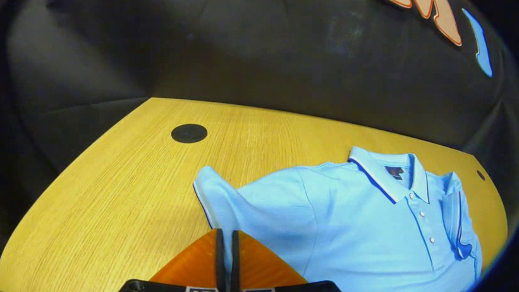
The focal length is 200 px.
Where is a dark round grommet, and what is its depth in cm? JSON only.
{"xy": [189, 133], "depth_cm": 26.9}
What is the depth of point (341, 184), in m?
0.207
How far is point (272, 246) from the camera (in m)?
0.148
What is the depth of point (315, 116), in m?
0.355
